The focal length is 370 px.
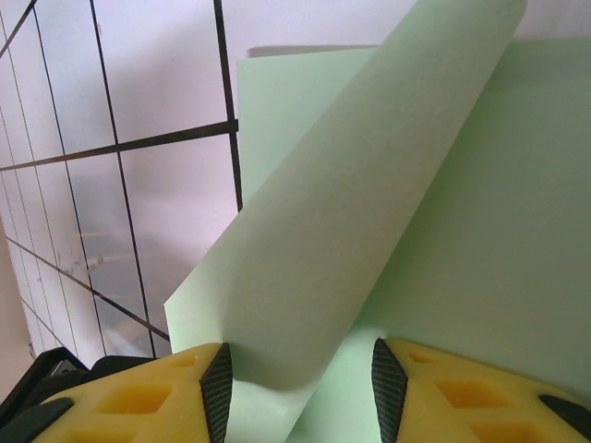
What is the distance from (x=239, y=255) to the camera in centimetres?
9.0

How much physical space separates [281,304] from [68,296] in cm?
32.9

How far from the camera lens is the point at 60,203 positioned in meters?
0.292

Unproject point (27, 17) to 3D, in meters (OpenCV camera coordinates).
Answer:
(-0.186, -0.145, 0.252)

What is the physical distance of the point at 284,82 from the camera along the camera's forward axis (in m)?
0.099

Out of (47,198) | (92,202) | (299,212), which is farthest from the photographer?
(47,198)

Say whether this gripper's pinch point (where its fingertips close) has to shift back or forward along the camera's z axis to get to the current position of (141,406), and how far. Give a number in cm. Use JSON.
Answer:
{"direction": "back", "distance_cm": 2.0}

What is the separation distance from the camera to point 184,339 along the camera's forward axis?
107 mm

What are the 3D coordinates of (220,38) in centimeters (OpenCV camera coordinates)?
(-2.4, -5.9, 11.4)

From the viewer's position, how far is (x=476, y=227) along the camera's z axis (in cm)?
7.2

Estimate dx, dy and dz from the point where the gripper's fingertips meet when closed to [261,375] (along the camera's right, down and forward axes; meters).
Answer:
(-0.011, 0.006, 0.004)

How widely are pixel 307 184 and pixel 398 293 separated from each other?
0.114 feet

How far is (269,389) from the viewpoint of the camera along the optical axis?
0.099m

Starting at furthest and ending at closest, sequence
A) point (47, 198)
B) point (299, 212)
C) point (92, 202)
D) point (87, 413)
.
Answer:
1. point (47, 198)
2. point (92, 202)
3. point (299, 212)
4. point (87, 413)

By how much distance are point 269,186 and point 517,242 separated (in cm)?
5.1

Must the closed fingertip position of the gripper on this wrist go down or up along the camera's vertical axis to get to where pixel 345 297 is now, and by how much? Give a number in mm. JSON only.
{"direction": "up", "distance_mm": 18}

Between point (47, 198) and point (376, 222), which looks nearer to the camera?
point (376, 222)

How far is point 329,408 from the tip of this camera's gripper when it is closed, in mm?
32

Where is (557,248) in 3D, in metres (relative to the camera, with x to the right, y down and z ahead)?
(0.046, 0.004, 0.063)

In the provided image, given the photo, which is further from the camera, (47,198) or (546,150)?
(47,198)

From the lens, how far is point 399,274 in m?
0.087

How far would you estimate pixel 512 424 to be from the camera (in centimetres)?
5.7

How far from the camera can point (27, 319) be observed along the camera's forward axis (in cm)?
59.7

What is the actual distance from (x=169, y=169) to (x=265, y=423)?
104mm

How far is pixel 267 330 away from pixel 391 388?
0.032 m

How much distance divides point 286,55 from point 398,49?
0.039m
